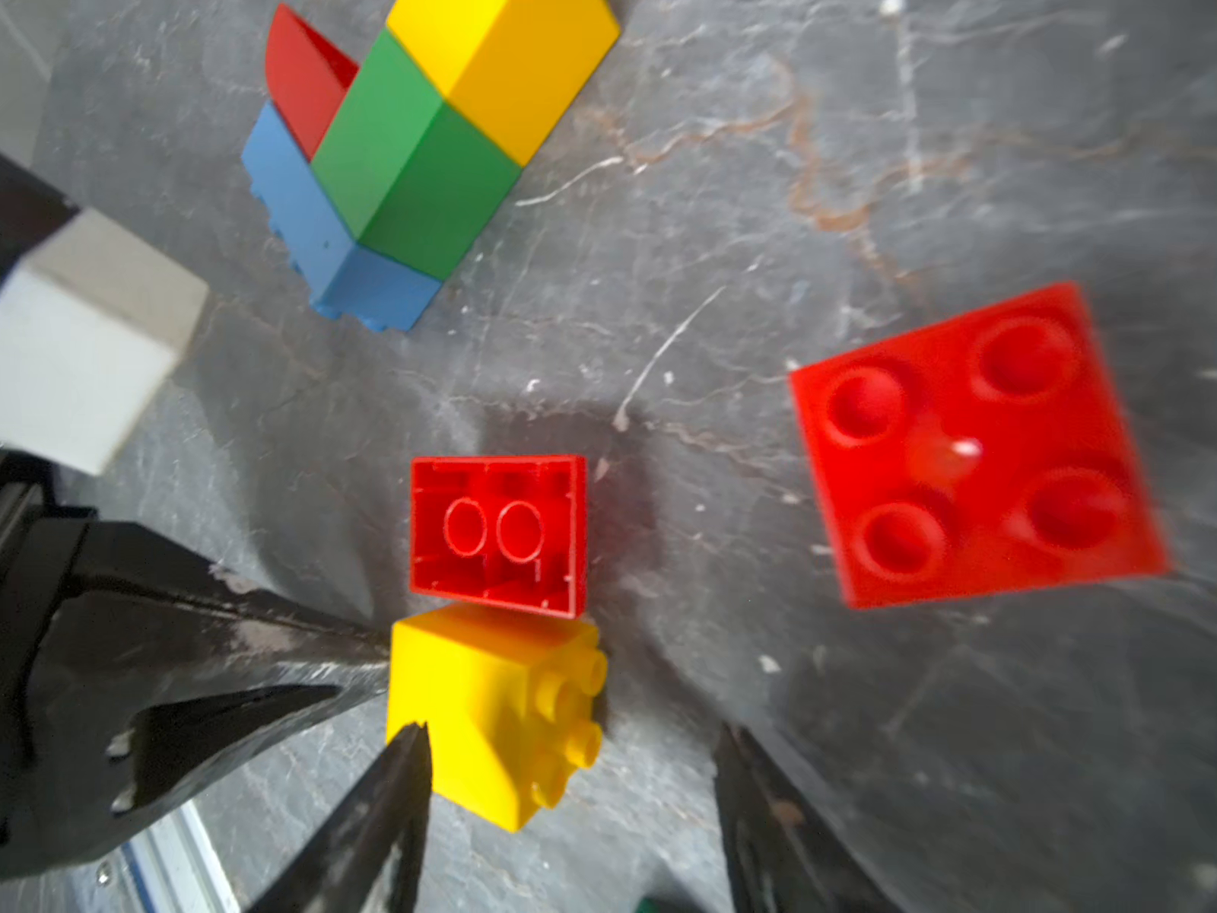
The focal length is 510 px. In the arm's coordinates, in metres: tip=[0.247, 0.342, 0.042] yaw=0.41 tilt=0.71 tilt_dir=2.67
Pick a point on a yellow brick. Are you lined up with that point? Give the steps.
Yellow brick: pixel (485, 704)
Spot straight below the gripper: (643, 695)
Gap right in the picture ~ -0.021 m
Gap up in the picture ~ 0.004 m
Picture right, in the arm's axes = (cos(yaw), sin(yaw)) = (cos(0.41), sin(0.41)) = (0.917, 0.399)
Picture up, in the arm's axes = (-sin(yaw), cos(yaw)) = (-0.399, 0.917)
Move = gap right * picture right + gap up * picture up = -0.021 * (0.917, 0.399) + 0.004 * (-0.399, 0.917) = (-0.021, -0.005) m
Target = tip + move = (0.247, 0.342) + (-0.021, -0.005) = (0.226, 0.337) m
Length of the move = sqrt((-0.021)**2 + (-0.005)**2) = 0.022 m
Lined up (within 0.02 m)? 0.022 >= 0.02, so no
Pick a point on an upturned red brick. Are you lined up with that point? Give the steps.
Upturned red brick: pixel (500, 533)
Spot straight below the gripper: (643, 695)
Gap right in the picture ~ -0.026 m
Gap up in the picture ~ 0.035 m
Picture right, in the arm's axes = (cos(yaw), sin(yaw)) = (cos(0.41), sin(0.41)) = (0.917, 0.399)
Picture up, in the arm's axes = (-sin(yaw), cos(yaw)) = (-0.399, 0.917)
Move = gap right * picture right + gap up * picture up = -0.026 * (0.917, 0.399) + 0.035 * (-0.399, 0.917) = (-0.038, 0.022) m
Target = tip + move = (0.247, 0.342) + (-0.038, 0.022) = (0.209, 0.364) m
Length of the move = sqrt((-0.038)**2 + 0.022**2) = 0.044 m
Lined up (within 0.02 m)? 0.044 >= 0.02, so no
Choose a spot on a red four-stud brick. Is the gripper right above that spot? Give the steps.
Red four-stud brick: pixel (973, 451)
Spot straight below the gripper: (643, 695)
Gap right in the picture ~ 0.058 m
Gap up in the picture ~ 0.049 m
Picture right, in the arm's axes = (cos(yaw), sin(yaw)) = (cos(0.41), sin(0.41)) = (0.917, 0.399)
Picture up, in the arm's axes = (-sin(yaw), cos(yaw)) = (-0.399, 0.917)
Move = gap right * picture right + gap up * picture up = 0.058 * (0.917, 0.399) + 0.049 * (-0.399, 0.917) = (0.034, 0.068) m
Target = tip + move = (0.247, 0.342) + (0.034, 0.068) = (0.281, 0.410) m
Length of the move = sqrt(0.034**2 + 0.068**2) = 0.076 m
Lined up (within 0.02 m)? 0.076 >= 0.02, so no
